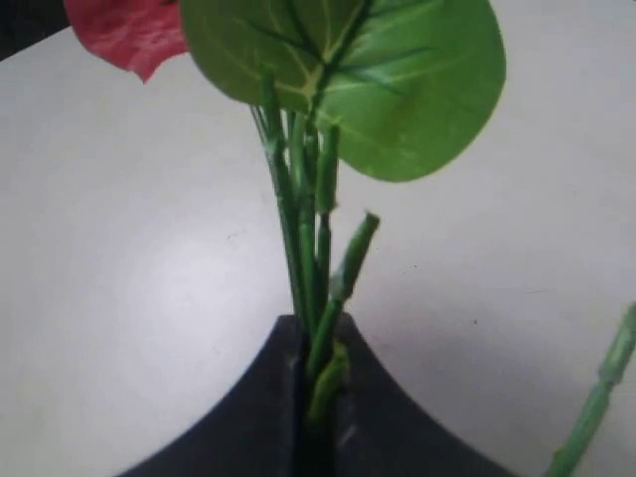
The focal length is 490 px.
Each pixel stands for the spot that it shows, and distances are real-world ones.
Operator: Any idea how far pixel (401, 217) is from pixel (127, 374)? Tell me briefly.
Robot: The straight-line distance between pixel (401, 217) and pixel (127, 374) is 196 millimetres.
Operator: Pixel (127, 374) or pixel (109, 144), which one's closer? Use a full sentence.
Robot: Looking at pixel (109, 144) and pixel (127, 374), the camera sits closer to pixel (127, 374).
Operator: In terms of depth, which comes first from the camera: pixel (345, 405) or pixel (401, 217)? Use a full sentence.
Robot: Of pixel (345, 405) and pixel (401, 217), the shallower in depth is pixel (345, 405).
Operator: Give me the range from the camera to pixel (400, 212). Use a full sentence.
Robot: The distance between the camera and pixel (400, 212) comes out to 324 millimetres.
